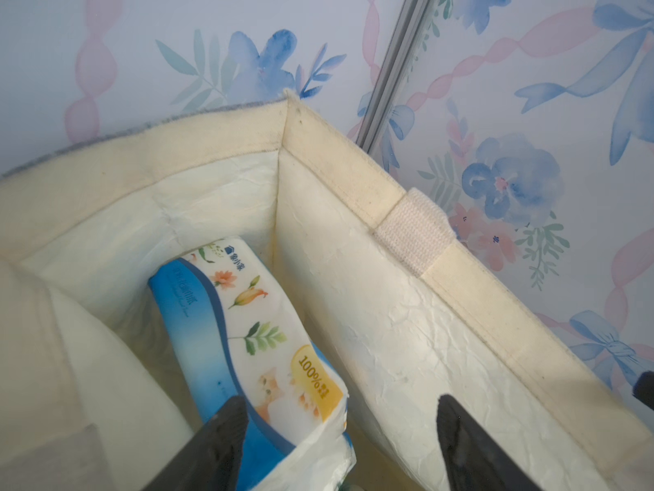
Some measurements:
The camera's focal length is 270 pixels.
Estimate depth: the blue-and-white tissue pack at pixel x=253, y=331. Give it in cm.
It's 15 centimetres away.
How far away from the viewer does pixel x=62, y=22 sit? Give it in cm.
Pixel x=62, y=22 sits about 24 centimetres away.
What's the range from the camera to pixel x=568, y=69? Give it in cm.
About 34 centimetres from the camera.
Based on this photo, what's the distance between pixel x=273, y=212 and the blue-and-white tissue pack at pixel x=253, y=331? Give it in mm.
They're about 85 millimetres apart.
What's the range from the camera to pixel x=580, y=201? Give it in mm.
375 millimetres.
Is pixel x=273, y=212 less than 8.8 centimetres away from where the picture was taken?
no
